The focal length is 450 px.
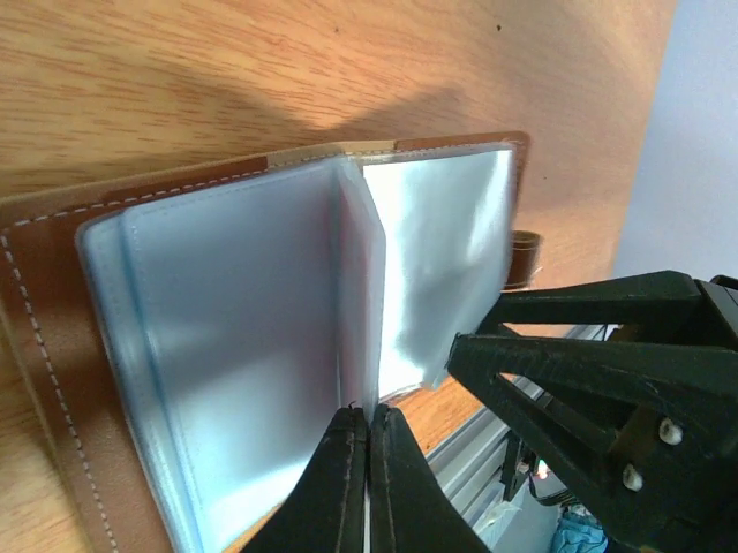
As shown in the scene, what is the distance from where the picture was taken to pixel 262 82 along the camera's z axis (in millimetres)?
107

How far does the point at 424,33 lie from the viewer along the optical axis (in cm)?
15.4

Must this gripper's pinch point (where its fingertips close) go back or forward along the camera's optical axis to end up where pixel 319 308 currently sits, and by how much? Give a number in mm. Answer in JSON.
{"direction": "forward", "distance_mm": 29}

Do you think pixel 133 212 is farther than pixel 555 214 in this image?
No

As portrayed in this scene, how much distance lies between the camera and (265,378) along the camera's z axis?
11.7 centimetres

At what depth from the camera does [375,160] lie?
13.9 cm

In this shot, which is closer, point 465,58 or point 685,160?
point 465,58

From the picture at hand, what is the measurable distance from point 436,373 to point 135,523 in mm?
107

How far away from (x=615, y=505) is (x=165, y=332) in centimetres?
13.5

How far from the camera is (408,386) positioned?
6.63 inches

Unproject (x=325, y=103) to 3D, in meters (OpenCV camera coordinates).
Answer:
(-0.011, -0.047, 0.125)

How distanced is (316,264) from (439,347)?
0.069 meters

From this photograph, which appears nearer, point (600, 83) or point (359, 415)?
point (359, 415)

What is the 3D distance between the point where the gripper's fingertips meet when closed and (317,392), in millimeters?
40

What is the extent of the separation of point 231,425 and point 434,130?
0.126 m

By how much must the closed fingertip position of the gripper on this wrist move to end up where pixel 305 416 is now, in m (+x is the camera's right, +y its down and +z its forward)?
(-0.018, 0.008, 0.036)

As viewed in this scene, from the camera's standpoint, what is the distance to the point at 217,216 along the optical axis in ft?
0.317

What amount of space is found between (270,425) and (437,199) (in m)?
0.088

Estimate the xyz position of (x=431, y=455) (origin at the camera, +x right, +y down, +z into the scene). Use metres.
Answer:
(0.037, 0.103, 0.253)

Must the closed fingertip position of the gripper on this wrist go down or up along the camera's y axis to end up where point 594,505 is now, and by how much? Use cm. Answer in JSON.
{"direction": "down", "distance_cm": 3.8}

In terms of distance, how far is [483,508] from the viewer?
34.1cm

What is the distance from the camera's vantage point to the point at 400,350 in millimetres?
161

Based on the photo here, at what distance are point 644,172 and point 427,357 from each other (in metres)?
0.599

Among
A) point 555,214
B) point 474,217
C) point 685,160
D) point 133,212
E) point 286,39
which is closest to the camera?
point 133,212

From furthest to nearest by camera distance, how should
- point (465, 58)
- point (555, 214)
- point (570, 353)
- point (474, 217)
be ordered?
point (555, 214)
point (465, 58)
point (474, 217)
point (570, 353)

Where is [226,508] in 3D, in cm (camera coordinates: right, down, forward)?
(-3.7, 6.2, 11.9)

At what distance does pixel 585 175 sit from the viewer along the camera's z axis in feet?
1.231
